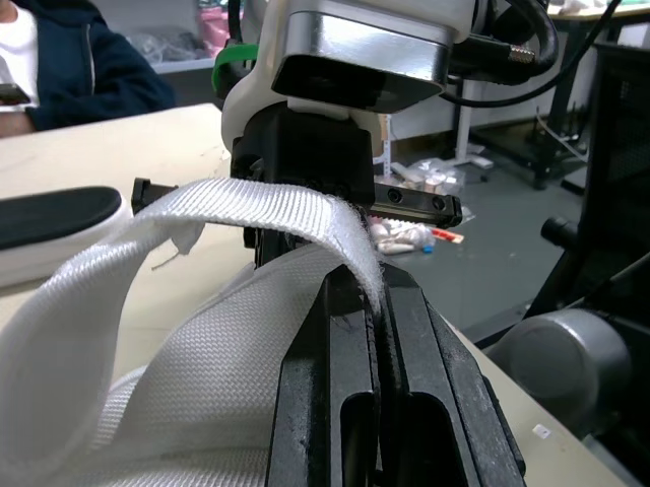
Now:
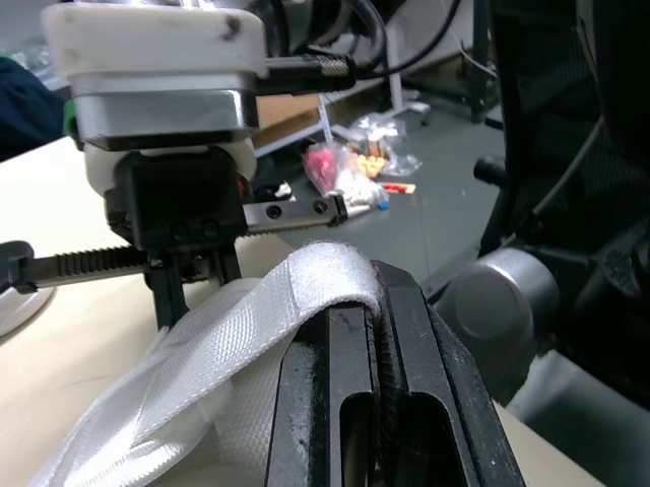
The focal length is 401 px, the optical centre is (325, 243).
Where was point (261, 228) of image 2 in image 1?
[380, 209]
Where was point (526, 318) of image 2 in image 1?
[591, 383]
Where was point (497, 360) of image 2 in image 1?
hidden
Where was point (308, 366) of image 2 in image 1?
on the gripper
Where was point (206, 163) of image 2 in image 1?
[345, 128]
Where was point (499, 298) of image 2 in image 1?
[562, 357]
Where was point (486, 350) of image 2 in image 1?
hidden
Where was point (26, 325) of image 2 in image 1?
hidden
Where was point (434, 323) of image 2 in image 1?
on the gripper
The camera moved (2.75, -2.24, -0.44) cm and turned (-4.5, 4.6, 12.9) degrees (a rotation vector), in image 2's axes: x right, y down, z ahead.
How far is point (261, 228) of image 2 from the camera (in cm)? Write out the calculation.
Same point in image 1: (380, 209)
Lens distortion: small
Corrected for the turn = (380, 209) rotated by (4.5, -4.6, -12.9) degrees = (336, 170)
Parallax in x = 336 - 261 = 75 px
Pixels from centre = 336 - 325 = 11 px
Depth = (focal length · move right - pixels from centre · move ahead) / parallax = (401 · 2.75 - 11 · (-0.44)) / 75 = (1102.75 - (-4.84)) / 75 = 1107.59 / 75 = 14.8 cm
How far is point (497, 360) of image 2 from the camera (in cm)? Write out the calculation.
Same point in image 1: hidden, so can't triangulate
Estimated depth ≈ 33.8 cm
